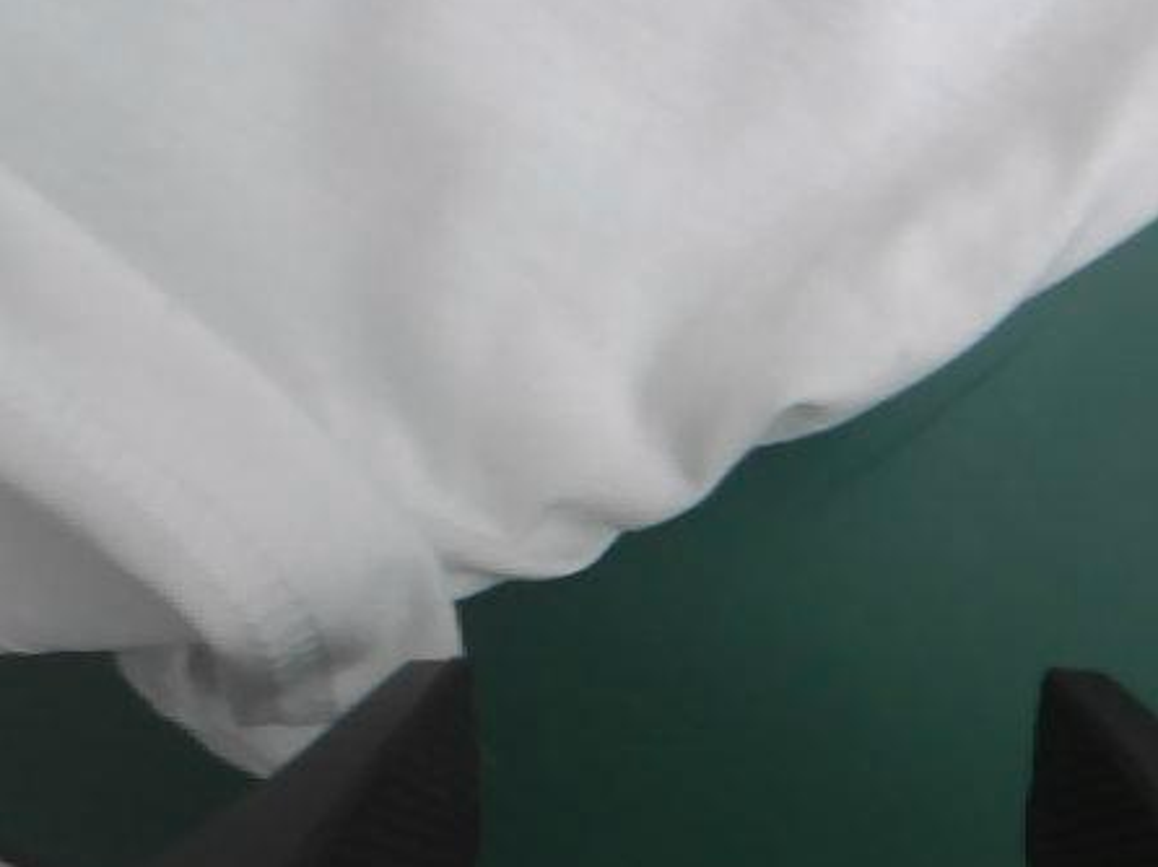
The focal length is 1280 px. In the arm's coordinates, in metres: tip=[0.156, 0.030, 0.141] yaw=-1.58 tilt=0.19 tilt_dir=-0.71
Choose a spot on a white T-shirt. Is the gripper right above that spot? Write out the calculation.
White T-shirt: pixel (395, 219)
Going straight down, the gripper lands at: (695, 546)
Offset right in the picture ≈ -0.039 m
Offset up in the picture ≈ 0.047 m
Picture right, in the arm's axes = (cos(yaw), sin(yaw)) = (cos(-1.58), sin(-1.58)) = (-0.009, -1.000)
Picture up, in the arm's axes = (-sin(yaw), cos(yaw)) = (1.000, -0.009)
Move = offset right × picture right + offset up × picture up = -0.039 × (-0.009, -1.000) + 0.047 × (1.000, -0.009) = (0.047, 0.039) m
New position = tip + move = (0.156, 0.030) + (0.047, 0.039) = (0.203, 0.069) m
Length of the move = √(0.047² + 0.039²) = 0.061 m
Lined up (within 0.02 m)? 0.061 ≥ 0.02, so no
